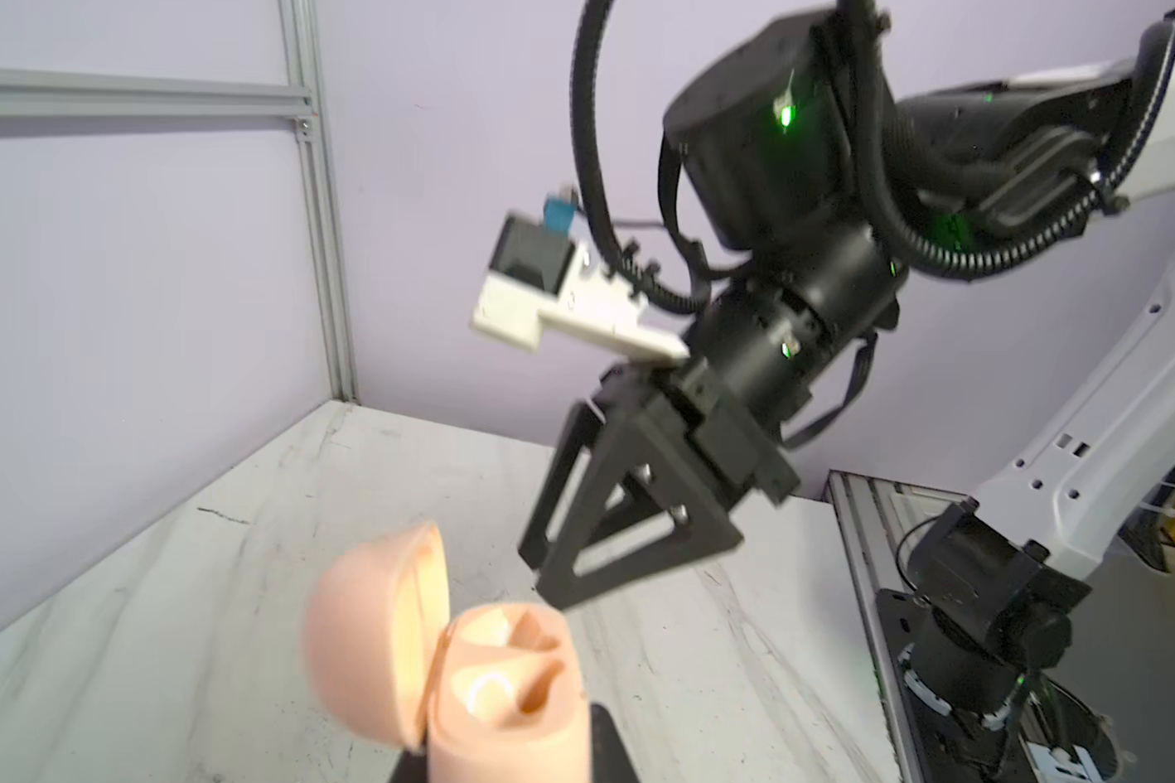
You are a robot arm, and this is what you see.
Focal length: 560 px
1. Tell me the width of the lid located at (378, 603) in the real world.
1.8 centimetres.
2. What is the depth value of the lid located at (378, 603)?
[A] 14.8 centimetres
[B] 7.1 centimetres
[B]
